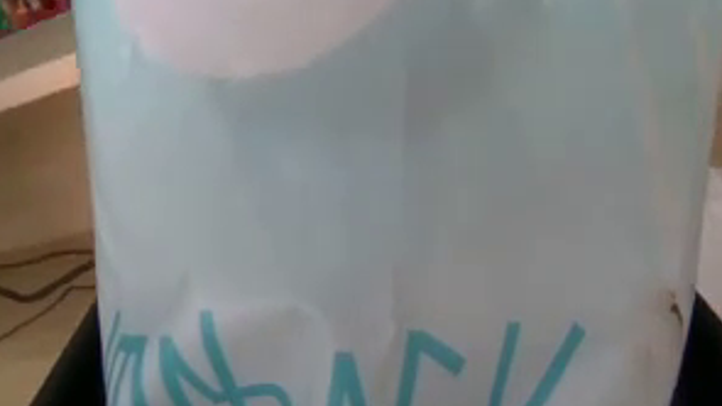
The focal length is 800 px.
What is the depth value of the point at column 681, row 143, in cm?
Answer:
The depth is 6.9 centimeters.
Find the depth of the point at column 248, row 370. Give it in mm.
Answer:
67 millimeters.
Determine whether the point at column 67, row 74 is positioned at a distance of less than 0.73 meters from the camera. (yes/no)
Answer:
Yes.
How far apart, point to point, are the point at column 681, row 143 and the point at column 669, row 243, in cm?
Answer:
They're about 0.9 centimeters apart.
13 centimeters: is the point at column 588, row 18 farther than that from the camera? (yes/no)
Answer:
No.
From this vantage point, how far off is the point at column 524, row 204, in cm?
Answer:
It's 6.5 centimeters away.
